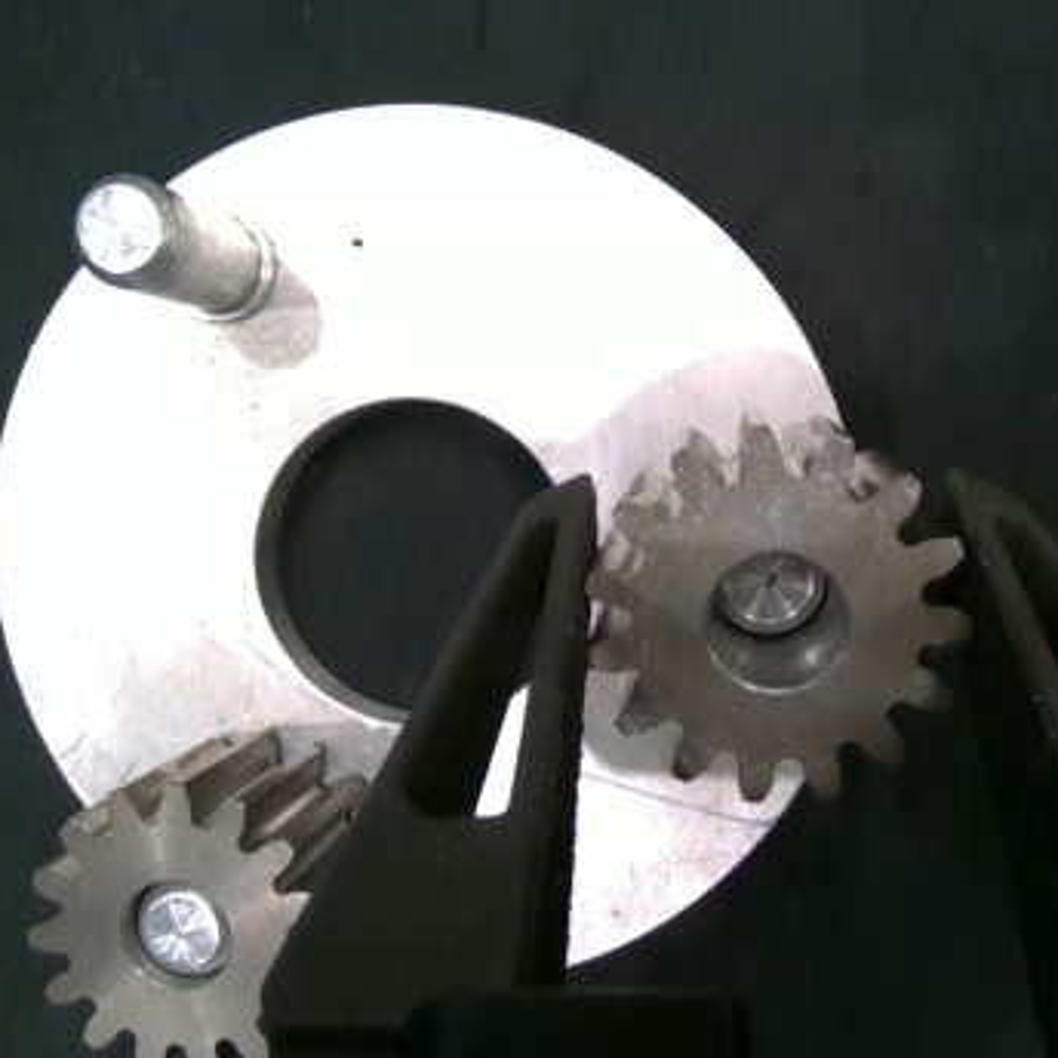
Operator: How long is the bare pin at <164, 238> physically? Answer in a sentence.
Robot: Judging from the image, the bare pin at <164, 238> is about 2.9 cm long.
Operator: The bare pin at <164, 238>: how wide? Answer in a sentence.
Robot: The bare pin at <164, 238> measures 1.3 cm across.
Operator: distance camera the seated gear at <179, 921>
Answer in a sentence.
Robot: The camera is separated from the seated gear at <179, 921> by 13.7 cm.
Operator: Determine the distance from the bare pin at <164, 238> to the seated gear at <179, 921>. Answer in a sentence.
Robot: The actual distance between the bare pin at <164, 238> and the seated gear at <179, 921> is close to 9.3 cm.
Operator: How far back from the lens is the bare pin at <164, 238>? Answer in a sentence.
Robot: From the viewpoint of this photo, the bare pin at <164, 238> is 13.2 cm away.
